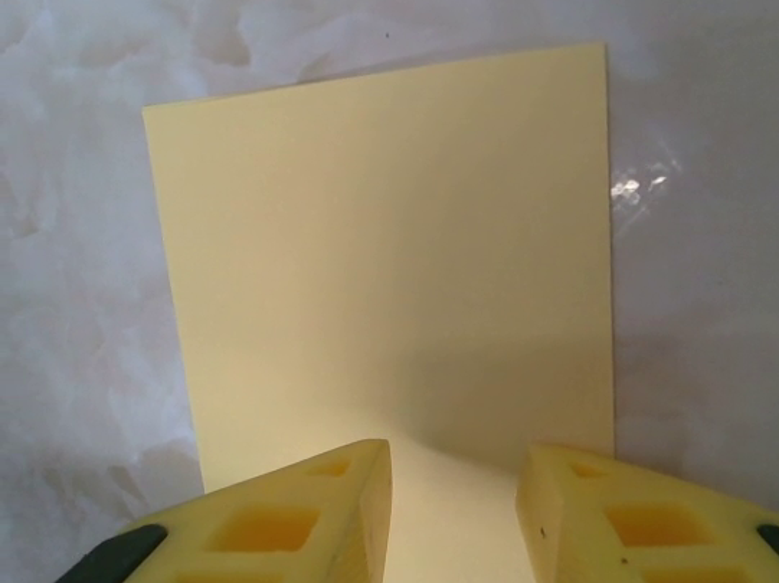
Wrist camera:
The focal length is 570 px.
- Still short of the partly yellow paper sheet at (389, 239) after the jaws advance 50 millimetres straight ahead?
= No
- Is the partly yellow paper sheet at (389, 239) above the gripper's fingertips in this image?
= Yes
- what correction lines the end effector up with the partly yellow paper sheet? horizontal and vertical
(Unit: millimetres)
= 13 left / 33 up
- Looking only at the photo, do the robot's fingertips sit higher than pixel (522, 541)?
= Yes
